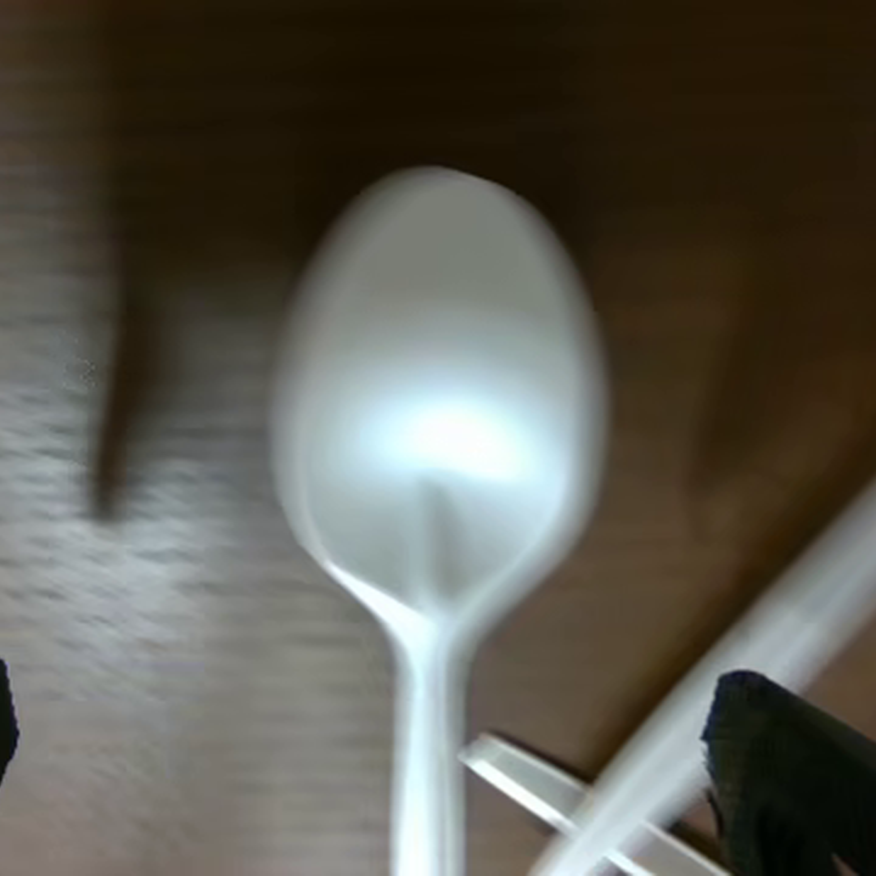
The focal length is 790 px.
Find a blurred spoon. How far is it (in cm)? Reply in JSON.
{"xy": [434, 463], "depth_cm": 10.6}
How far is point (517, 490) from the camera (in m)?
0.11
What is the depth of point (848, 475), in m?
0.11
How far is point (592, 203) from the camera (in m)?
0.10
